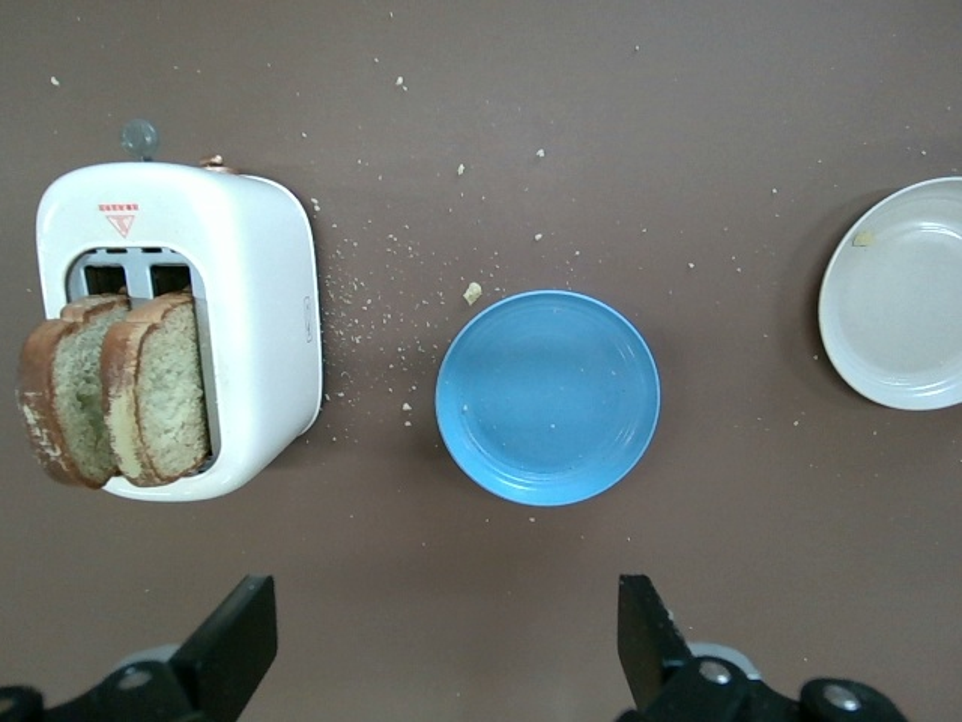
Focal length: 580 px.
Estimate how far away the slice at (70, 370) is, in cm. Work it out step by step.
True size ≈ 10.2 cm
Edges: (63, 481), (76, 301)
Size in pixels = √((76 - 63)² + (481 - 301)²) = 180 px
Depth = focal length · true size / size in pixels = 580 · 10.2 / 180 = 32.9 cm
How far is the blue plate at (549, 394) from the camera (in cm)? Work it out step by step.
True size ≈ 19.7 cm
Edges: (436, 397), (659, 397)
Size in pixels = 659 - 436 = 223 px
Depth = focal length · true size / size in pixels = 580 · 19.7 / 223 = 51.2 cm
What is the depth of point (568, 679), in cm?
61.1
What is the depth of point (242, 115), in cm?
48.6
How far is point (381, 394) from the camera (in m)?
0.541
